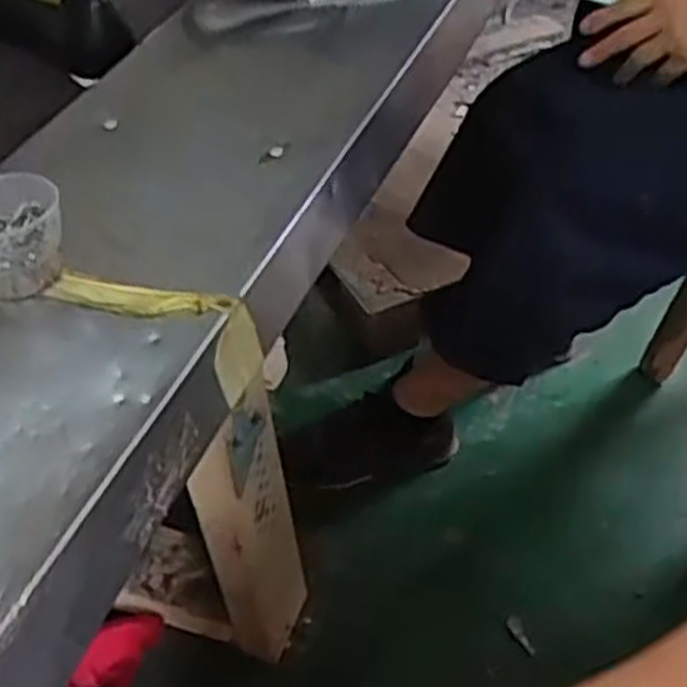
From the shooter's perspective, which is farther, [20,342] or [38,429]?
[20,342]

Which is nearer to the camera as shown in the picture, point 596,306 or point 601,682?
point 601,682

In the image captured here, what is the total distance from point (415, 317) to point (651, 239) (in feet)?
1.82

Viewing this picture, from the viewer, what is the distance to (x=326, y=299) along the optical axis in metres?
1.51

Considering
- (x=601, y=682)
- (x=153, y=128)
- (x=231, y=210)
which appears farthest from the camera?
(x=153, y=128)

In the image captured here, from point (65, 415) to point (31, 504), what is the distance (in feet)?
0.18

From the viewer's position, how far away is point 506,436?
4.327 ft

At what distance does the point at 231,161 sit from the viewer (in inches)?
25.01

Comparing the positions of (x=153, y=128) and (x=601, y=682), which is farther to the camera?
(x=153, y=128)

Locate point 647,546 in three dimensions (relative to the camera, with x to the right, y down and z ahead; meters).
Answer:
(0.393, 0.262, 1.176)

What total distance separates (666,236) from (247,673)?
670 millimetres

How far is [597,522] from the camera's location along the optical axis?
3.966ft

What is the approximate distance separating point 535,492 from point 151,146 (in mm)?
788

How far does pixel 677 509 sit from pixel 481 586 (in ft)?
0.96

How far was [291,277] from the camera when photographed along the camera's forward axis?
1.817 feet

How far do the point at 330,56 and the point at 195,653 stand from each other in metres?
0.68

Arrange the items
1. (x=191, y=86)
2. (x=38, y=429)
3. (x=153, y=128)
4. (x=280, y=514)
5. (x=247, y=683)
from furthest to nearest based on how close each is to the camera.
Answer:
(x=247, y=683)
(x=280, y=514)
(x=191, y=86)
(x=153, y=128)
(x=38, y=429)

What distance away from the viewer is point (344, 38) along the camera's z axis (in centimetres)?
81.6

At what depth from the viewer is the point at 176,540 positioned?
3.665 feet

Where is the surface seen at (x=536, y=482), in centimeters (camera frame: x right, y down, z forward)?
(26.5, 19.2, 125.8)

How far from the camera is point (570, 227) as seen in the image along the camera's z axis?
945 mm

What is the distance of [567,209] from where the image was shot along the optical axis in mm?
938

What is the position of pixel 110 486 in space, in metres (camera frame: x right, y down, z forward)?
(-0.109, 0.067, 0.434)
